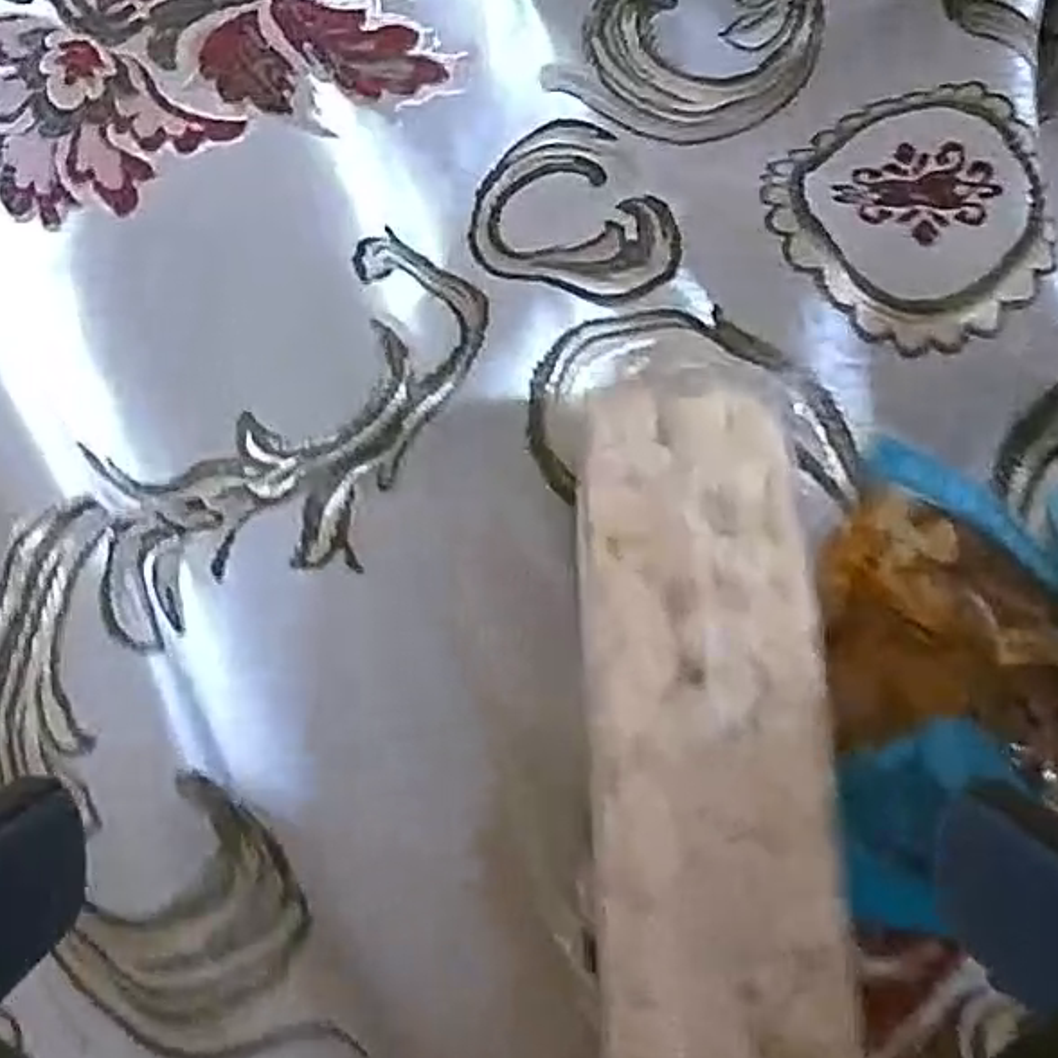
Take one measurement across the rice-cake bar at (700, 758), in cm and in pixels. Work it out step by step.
True span ≈ 3.6 cm
Edge pixels: (588, 763), (833, 754)
Apparent span = √((833 − 588)² + (763 − 754)²) = 245 px
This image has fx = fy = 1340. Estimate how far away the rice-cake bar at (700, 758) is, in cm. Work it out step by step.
Distance = focal length × true span ÷ apparent span = 1340 × 3.6 ÷ 245 = 19.7 cm
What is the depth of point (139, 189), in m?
0.27
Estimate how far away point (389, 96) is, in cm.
29.8
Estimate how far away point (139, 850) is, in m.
0.18
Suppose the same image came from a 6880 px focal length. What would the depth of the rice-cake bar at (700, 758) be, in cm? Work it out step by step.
Distance = focal length × true span ÷ apparent span = 6880 × 3.6 ÷ 245 = 101.1 cm
